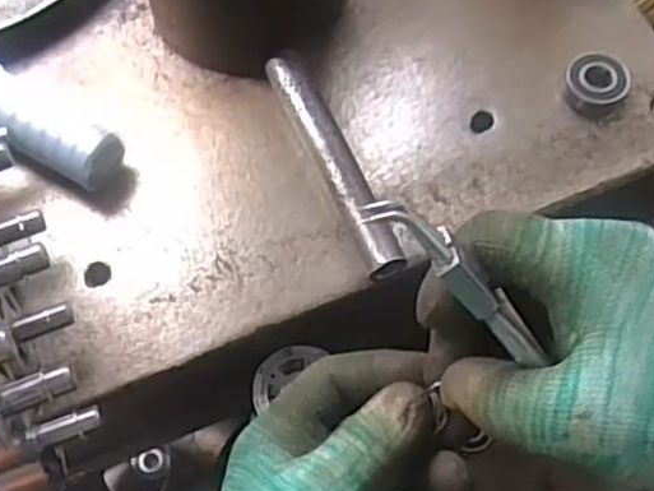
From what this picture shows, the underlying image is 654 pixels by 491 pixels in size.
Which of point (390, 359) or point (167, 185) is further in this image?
point (167, 185)

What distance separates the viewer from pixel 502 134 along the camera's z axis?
1.470 ft

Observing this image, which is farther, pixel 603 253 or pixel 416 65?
pixel 416 65

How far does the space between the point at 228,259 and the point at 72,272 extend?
0.083 metres

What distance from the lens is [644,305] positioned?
256 mm

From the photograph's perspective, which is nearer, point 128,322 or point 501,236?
point 501,236

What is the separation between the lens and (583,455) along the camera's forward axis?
0.254 metres

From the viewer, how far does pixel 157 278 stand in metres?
0.407

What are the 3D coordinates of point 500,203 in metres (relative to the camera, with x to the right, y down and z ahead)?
(0.092, -0.022, 0.429)

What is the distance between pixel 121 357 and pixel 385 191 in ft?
0.543

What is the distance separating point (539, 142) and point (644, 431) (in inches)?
9.04

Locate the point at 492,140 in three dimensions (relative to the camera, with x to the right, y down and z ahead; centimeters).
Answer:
(9.0, -5.6, 44.5)

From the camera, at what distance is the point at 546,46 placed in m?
0.473

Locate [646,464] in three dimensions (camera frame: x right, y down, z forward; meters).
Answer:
(0.100, 0.069, 0.250)

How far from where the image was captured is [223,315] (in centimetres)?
39.8

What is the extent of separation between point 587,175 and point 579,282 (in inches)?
7.37

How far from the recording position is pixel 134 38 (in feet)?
1.550

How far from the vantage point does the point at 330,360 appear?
1.099ft

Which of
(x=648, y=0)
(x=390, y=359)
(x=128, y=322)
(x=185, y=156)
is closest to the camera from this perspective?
(x=390, y=359)

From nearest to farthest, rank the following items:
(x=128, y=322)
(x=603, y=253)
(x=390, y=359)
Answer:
1. (x=603, y=253)
2. (x=390, y=359)
3. (x=128, y=322)

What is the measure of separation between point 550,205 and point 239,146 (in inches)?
6.72

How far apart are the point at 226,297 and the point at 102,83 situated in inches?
6.00

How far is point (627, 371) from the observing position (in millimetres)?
252
